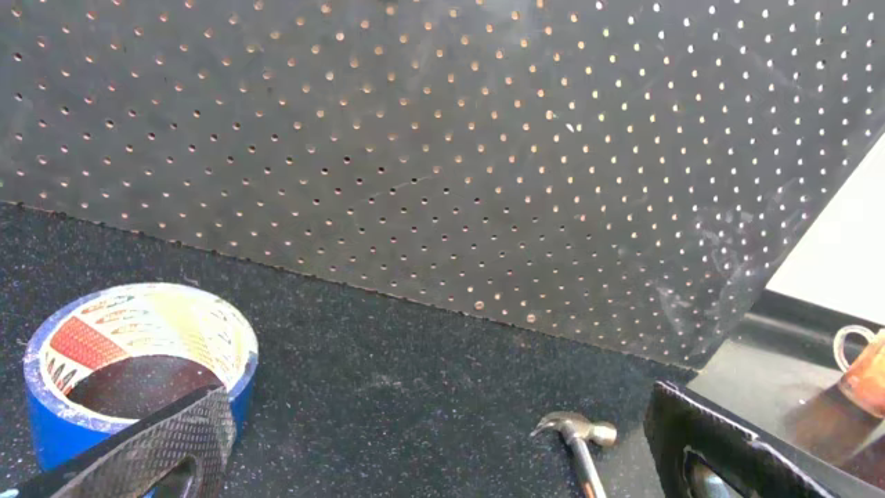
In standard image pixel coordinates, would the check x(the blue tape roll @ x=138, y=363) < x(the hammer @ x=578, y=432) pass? Yes.
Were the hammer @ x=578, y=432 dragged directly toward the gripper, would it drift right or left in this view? Left.
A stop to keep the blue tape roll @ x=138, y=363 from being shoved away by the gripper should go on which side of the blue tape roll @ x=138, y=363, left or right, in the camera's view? Left.
